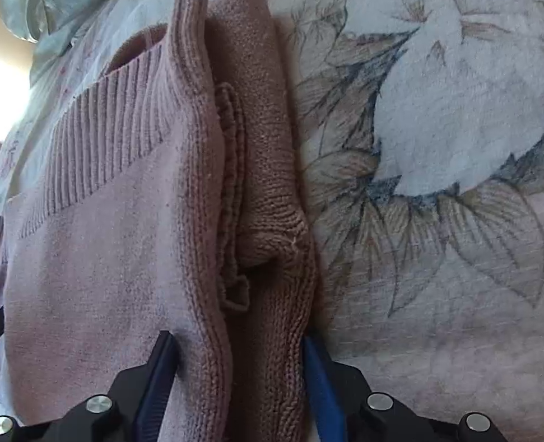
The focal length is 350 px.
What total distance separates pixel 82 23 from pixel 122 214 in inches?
26.74

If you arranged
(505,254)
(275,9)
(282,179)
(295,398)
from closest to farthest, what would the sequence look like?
(505,254) → (295,398) → (282,179) → (275,9)

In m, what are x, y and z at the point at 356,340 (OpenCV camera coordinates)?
(0.026, 0.035, 0.097)

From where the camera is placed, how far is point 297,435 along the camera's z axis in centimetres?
9.4

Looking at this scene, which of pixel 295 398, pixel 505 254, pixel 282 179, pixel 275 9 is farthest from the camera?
pixel 275 9

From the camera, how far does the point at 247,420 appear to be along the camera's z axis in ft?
0.337

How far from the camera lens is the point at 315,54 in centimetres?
13.9

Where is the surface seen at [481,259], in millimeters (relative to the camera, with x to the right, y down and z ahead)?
(58, 9, 81)

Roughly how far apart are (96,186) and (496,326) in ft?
0.603

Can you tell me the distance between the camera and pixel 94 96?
0.581 feet

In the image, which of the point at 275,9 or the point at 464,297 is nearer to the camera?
the point at 464,297

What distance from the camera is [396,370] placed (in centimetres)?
8.6

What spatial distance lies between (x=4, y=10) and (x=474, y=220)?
3.648 feet

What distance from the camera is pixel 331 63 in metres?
0.132

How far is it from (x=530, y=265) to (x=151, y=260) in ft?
0.430

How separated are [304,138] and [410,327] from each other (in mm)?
81

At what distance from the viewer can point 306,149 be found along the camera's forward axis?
0.429ft

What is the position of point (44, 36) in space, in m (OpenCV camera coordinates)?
(-0.535, -0.470, 0.615)

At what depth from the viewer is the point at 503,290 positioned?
0.247ft

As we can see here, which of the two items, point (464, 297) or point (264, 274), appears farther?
point (264, 274)

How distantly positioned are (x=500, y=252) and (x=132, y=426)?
10.3 cm

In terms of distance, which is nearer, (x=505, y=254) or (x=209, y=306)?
(x=505, y=254)

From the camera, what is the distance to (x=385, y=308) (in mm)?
95
